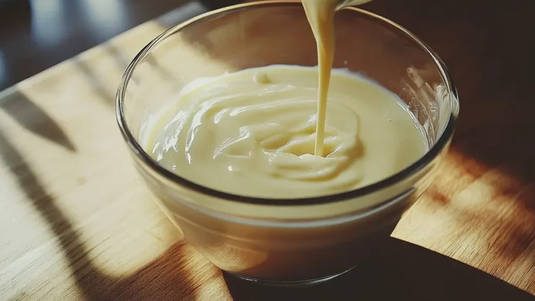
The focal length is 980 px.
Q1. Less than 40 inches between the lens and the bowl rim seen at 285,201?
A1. yes

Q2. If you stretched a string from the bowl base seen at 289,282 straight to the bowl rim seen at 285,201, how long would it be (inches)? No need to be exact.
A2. 4 inches

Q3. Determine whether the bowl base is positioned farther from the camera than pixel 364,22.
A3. no

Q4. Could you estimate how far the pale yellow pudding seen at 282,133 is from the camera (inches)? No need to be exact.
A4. 25 inches

